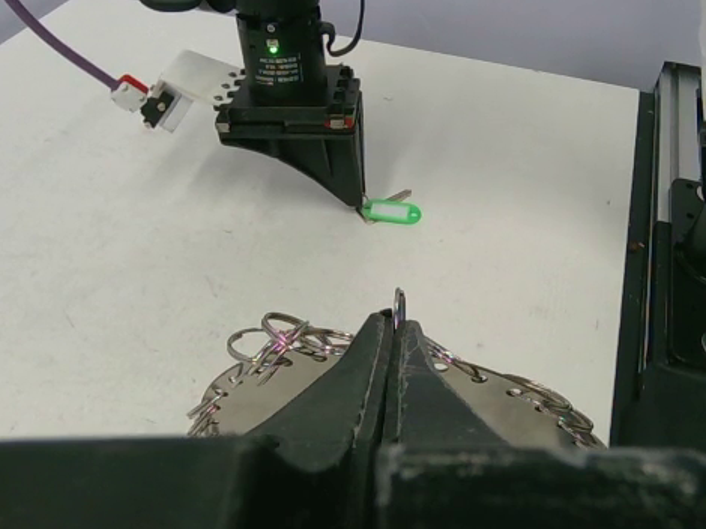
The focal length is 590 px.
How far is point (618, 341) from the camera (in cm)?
41.7
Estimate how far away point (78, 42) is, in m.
0.665
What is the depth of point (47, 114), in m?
0.576
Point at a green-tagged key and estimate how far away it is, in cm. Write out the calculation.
Location: (385, 211)
Edges: (362, 208), (420, 215)
Size in pixels = sqrt((420 - 362)^2 + (215 - 208)^2) = 58 px
Physical size ≈ 4.8 cm
Distance = focal length * physical size / size in pixels = 590 * 4.8 / 58 = 48.8 cm
